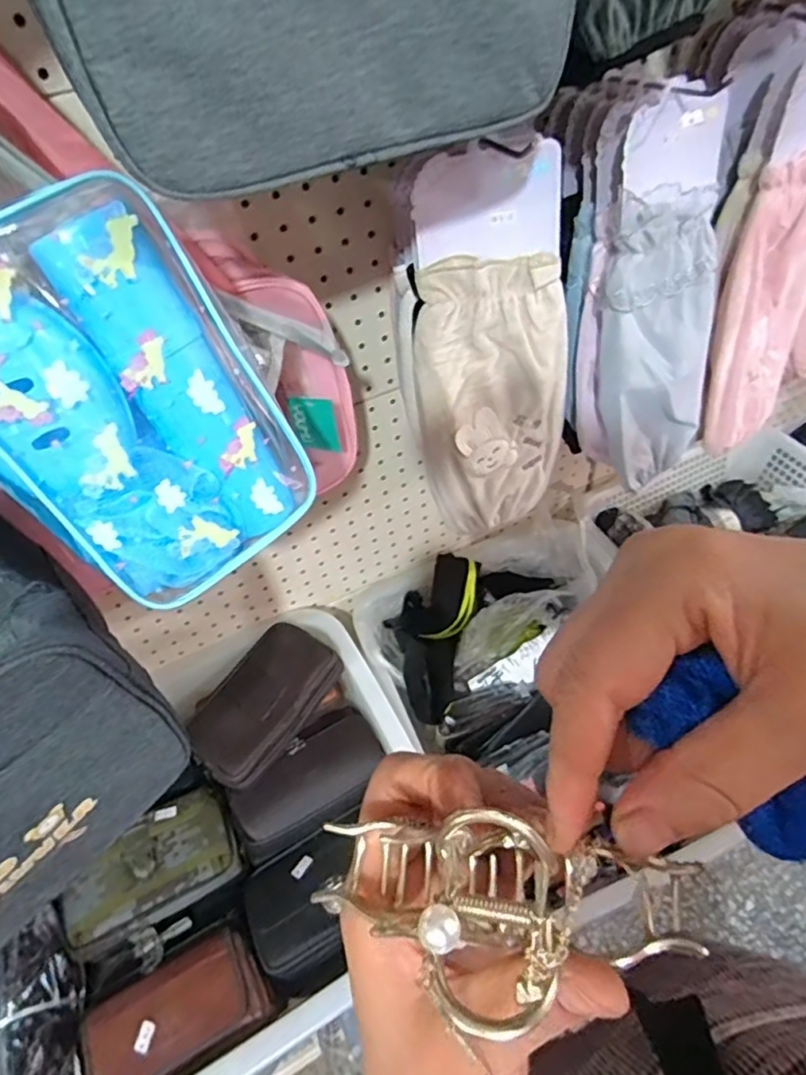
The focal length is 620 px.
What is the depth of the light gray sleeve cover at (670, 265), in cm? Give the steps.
Edges: (667, 90), (649, 482)
Physical size ≈ 34.6 cm
Size in pixels = √((667 − 649)² + (482 − 90)²) = 392 px
Distance = focal length × physical size / size in pixels = 620 × 34.6 / 392 = 54.7 cm
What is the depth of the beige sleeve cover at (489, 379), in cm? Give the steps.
Edges: (489, 260), (489, 533)
Physical size ≈ 24.1 cm
Size in pixels = 533 − 260 = 273 px
Distance = focal length × physical size / size in pixels = 620 × 24.1 / 273 = 54.7 cm
